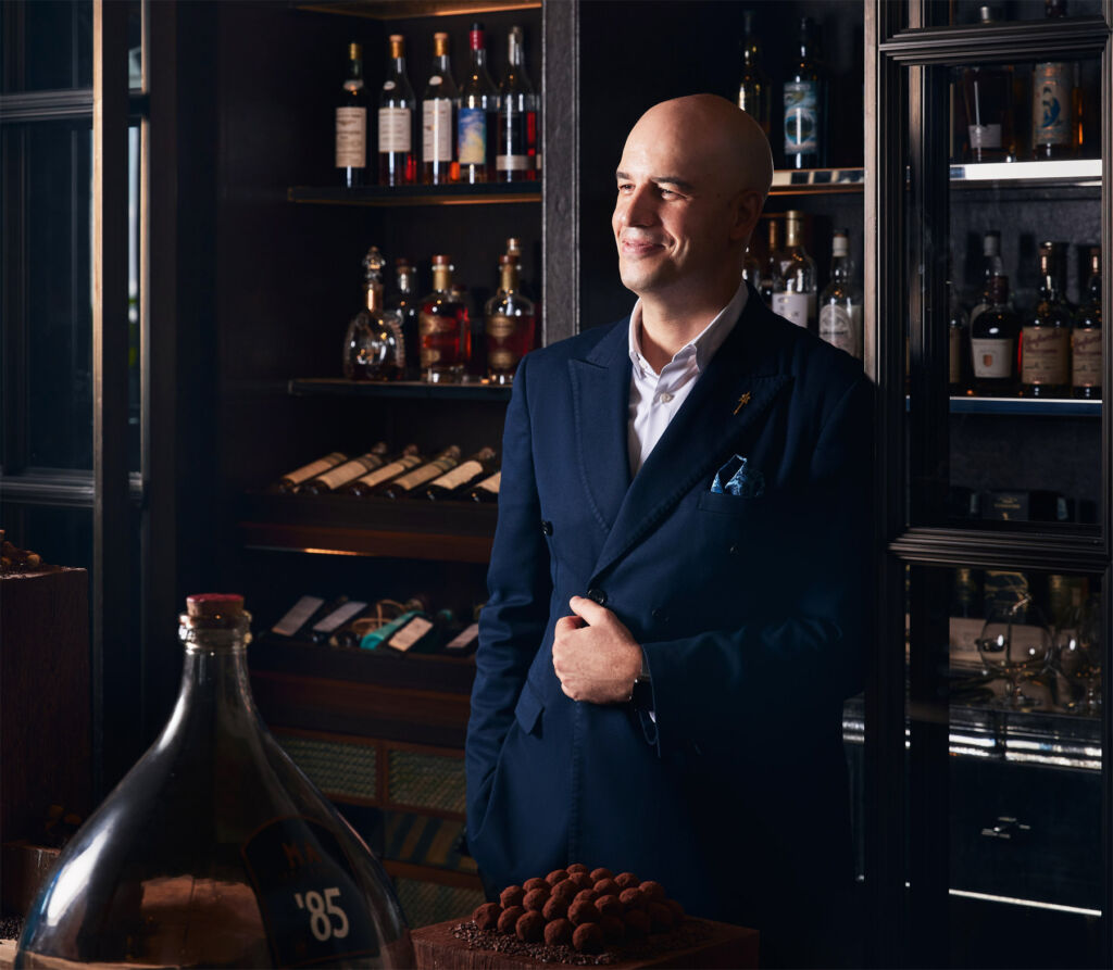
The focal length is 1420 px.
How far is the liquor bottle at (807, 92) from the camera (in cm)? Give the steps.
Edge pixels: (805, 17), (804, 169)
Actual size ≈ 31.1 cm
Size in pixels = √((805 - 804)² + (169 - 17)²) = 152 px
Depth = focal length · actual size / size in pixels = 1420 · 31.1 / 152 = 290.5 cm
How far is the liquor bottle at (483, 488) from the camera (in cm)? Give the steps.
Edge pixels: (494, 473), (494, 502)
Actual size ≈ 6.7 cm
Size in pixels = 502 - 473 = 29 px
Depth = focal length · actual size / size in pixels = 1420 · 6.7 / 29 = 328.1 cm
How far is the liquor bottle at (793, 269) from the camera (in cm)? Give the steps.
Edge pixels: (798, 211), (791, 322)
Actual size ≈ 23.5 cm
Size in pixels = √((798 - 791)² + (322 - 211)²) = 111 px
Depth = focal length · actual size / size in pixels = 1420 · 23.5 / 111 = 300.6 cm
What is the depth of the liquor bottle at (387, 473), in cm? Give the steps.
Edge pixels: (350, 493), (418, 450)
Actual size ≈ 19.5 cm
Size in pixels = √((418 - 350)² + (493 - 450)²) = 80 px
Depth = focal length · actual size / size in pixels = 1420 · 19.5 / 80 = 346.1 cm
